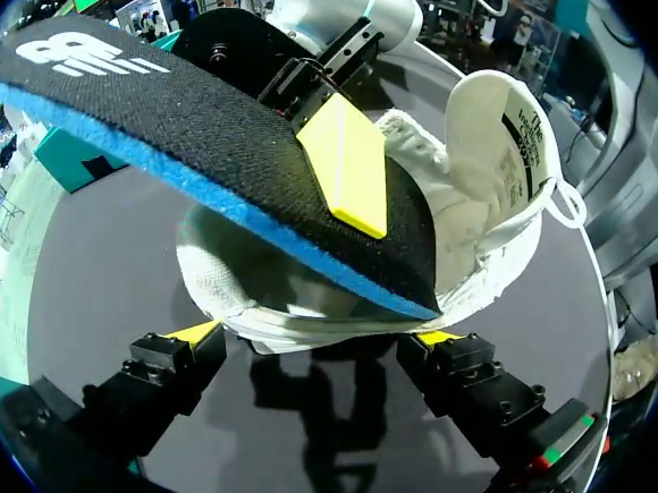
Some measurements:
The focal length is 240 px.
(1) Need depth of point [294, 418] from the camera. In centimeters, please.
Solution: Depth: 14.4 cm.
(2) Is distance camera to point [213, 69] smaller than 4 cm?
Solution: No.
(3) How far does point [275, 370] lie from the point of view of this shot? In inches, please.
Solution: Its depth is about 6.3 in.
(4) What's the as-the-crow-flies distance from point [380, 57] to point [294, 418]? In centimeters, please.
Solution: About 66.1 cm.
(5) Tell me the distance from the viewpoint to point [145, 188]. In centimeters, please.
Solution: Roughly 24.7 cm from the viewpoint.
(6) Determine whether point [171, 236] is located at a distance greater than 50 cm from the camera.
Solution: No.
